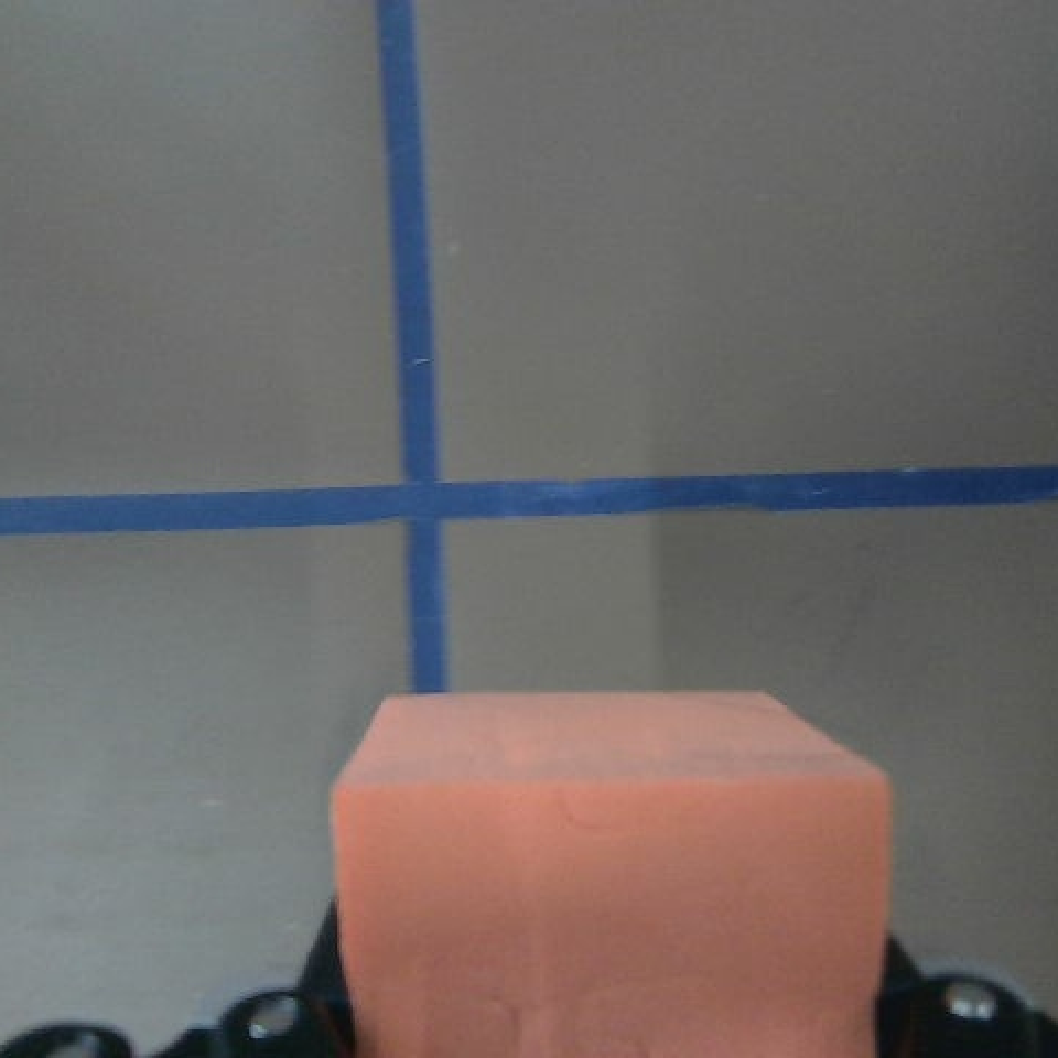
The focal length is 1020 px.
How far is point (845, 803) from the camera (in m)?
0.117
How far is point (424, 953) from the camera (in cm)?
12.1
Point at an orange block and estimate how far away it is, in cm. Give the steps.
Position in the image: (585, 876)
Endpoints: (338, 875), (889, 875)
Size in pixels = 889 - 338 = 551 px
Actual size ≈ 6.4 cm
Distance from the camera = focal length × actual size / size in pixels = 1020 × 6.4 / 551 = 11.8 cm
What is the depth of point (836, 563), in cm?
27.0
